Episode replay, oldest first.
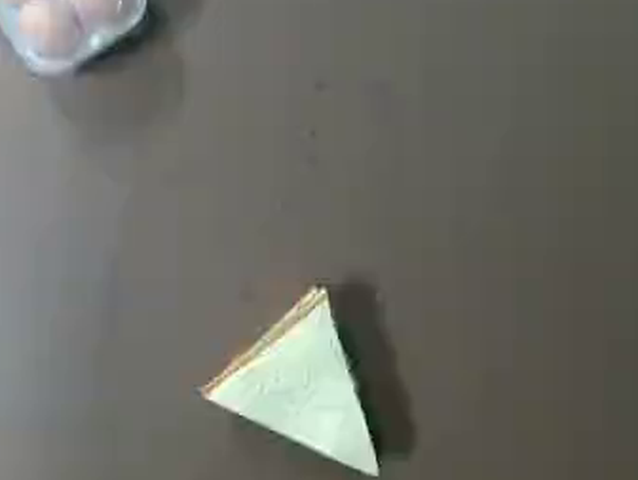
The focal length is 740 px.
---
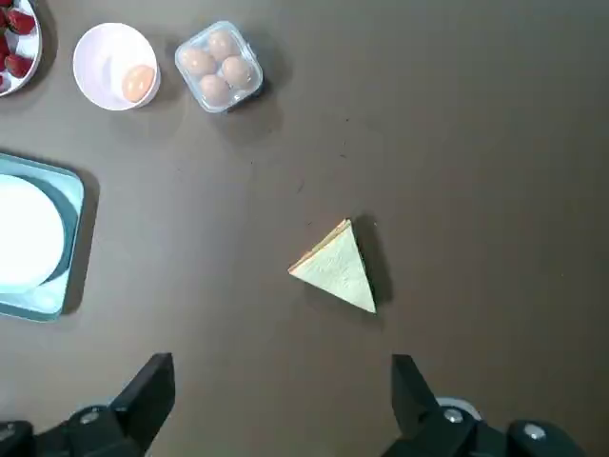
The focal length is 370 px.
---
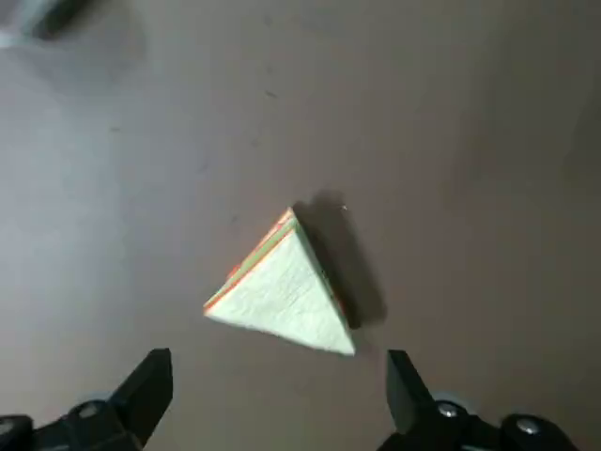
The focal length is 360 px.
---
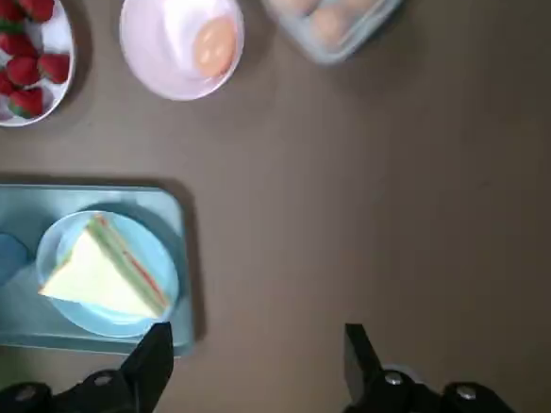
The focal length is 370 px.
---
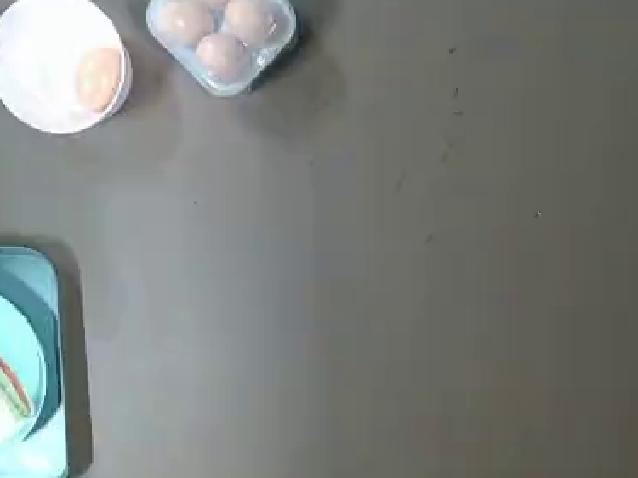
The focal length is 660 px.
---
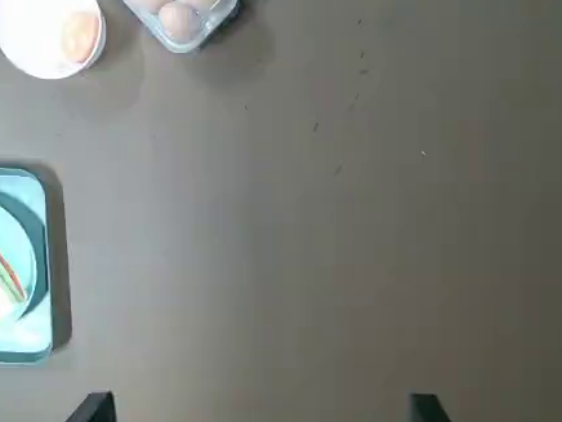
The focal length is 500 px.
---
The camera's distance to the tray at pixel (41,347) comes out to 0.642m.
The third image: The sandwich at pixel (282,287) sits 0.307m from the camera.
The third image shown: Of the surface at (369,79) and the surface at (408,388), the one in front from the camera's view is the surface at (408,388).
